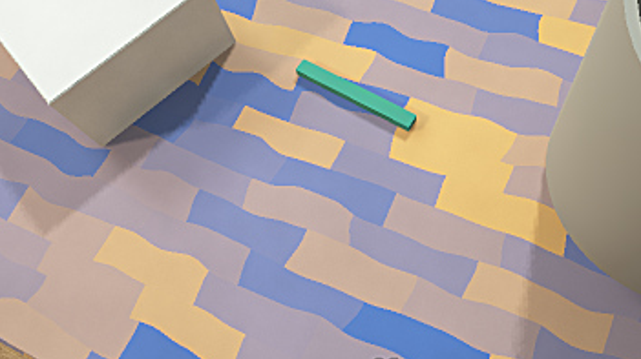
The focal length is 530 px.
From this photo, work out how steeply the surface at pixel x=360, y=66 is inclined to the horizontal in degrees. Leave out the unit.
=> 0
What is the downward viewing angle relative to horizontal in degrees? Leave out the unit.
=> 66
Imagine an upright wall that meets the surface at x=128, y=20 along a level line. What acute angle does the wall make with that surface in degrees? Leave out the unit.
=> 90
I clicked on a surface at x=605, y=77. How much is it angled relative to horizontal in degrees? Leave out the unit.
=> 88
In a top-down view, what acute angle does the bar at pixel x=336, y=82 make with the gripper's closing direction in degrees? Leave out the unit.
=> 33
